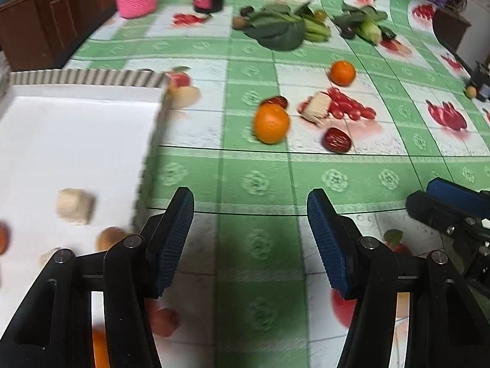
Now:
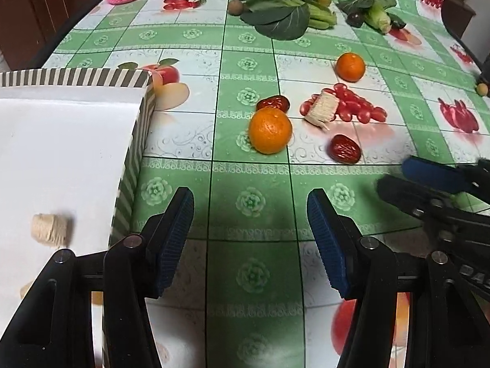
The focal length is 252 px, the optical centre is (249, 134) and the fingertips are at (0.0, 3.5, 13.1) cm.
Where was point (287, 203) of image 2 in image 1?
[287, 184]
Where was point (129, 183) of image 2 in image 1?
[147, 169]
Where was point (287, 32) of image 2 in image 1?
[286, 44]
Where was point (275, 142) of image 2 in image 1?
[276, 134]
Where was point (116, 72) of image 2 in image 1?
[138, 73]
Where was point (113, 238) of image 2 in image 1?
[133, 217]
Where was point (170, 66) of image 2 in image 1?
[182, 72]
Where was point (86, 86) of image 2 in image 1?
[108, 85]
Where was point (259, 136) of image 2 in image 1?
[262, 129]
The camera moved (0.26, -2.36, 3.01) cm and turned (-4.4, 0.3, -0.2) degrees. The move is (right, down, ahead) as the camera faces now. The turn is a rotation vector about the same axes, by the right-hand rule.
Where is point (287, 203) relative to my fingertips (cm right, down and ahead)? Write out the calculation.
In image 1: (287, 184)
Lens distortion: small
Corrected for the turn = (287, 184) rotated by (4.4, -0.3, 0.2) degrees = (285, 164)
Parallax in y = 164 - 203 = -39 px
Pixels from centre = 164 - 134 = 30 px
Depth = (focal length * move down - pixels from centre * move ahead) / parallax = (252 * (-2.36) - 30 * 3.01) / (-39) = (-594.72 - 90.3) / (-39) = -685.02 / (-39) = 17.6 cm
Right of the camera ~ 2.7 cm
Down from the camera ~ 5.0 cm
Offset = (right, down, depth) - fingertips = (2.7, 5.0, 17.6) - (0.0, 3.5, 13.1) = (2.7, 1.5, 4.5) cm
Is that point where the fingertips would close? no
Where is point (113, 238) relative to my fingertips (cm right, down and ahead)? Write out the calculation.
In image 1: (133, 217)
Lens distortion: too large to triangulate
Depth by eye ~ 11.2 cm
Right of the camera ~ -7.3 cm
Down from the camera ~ 5.5 cm
Offset = (right, down, depth) - fingertips = (-7.3, 5.5, 11.2) - (0.0, 3.5, 13.1) = (-7.3, 2.0, -1.9) cm
Is that point where the fingertips would close? no
